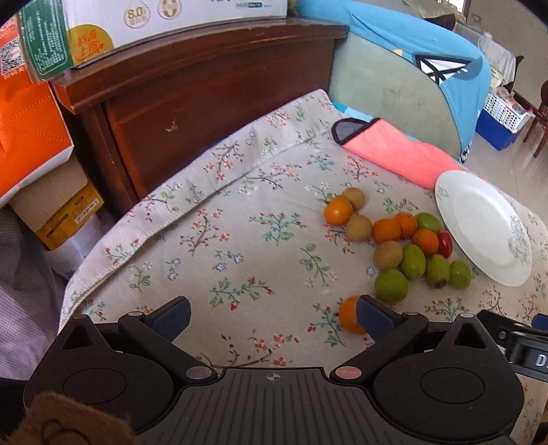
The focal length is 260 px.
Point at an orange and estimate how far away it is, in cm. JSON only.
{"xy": [339, 209], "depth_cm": 25.6}
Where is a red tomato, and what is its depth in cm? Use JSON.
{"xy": [446, 244], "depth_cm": 23.9}
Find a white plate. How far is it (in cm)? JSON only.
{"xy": [482, 221], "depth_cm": 28.8}
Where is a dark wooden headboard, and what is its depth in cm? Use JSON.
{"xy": [153, 104], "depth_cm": 21.4}
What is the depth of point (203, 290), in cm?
22.4
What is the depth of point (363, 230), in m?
0.248
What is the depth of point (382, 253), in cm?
23.0
